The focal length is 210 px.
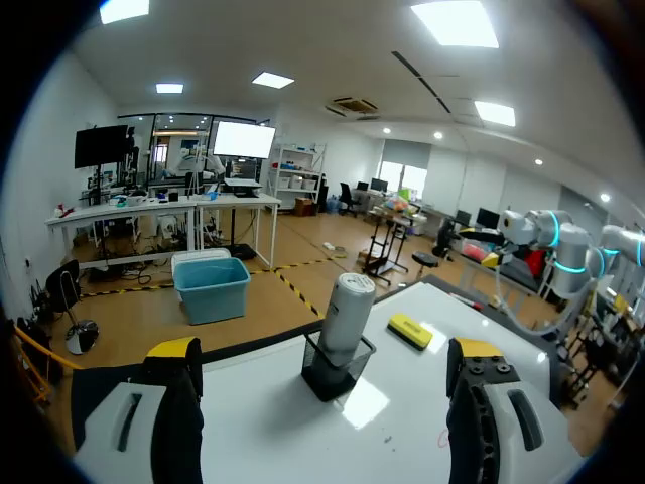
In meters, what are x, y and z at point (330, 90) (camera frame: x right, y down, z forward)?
(0.044, -2.786, 2.968)

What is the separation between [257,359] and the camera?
0.321 m

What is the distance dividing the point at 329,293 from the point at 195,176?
7.104ft

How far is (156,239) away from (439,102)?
4618 millimetres

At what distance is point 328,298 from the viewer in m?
1.921

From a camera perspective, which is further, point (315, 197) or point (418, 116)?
point (315, 197)

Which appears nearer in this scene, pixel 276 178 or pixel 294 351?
pixel 294 351

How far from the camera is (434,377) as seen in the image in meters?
0.328

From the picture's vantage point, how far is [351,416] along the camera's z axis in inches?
9.67

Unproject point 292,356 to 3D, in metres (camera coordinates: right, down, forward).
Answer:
(-0.062, 0.191, 0.346)

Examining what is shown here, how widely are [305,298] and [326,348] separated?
64.85 inches

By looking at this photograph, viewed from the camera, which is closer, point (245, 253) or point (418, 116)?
point (245, 253)

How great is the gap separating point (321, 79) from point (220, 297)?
330.8cm

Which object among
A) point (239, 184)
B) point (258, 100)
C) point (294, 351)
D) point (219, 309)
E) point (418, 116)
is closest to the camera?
point (294, 351)

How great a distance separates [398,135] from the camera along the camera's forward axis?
4685 millimetres

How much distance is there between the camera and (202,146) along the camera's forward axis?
2.088 metres

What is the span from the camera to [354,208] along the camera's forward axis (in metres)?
5.846

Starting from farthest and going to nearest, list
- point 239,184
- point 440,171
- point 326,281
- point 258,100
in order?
1. point 440,171
2. point 258,100
3. point 326,281
4. point 239,184

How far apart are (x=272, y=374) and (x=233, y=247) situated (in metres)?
2.277

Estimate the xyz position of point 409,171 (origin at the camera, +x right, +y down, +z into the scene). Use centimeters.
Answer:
(212.9, -201.9, 499.3)

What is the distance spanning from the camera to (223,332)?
1.263m

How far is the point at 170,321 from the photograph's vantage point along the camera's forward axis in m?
1.174

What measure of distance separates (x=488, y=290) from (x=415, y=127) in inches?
137.23
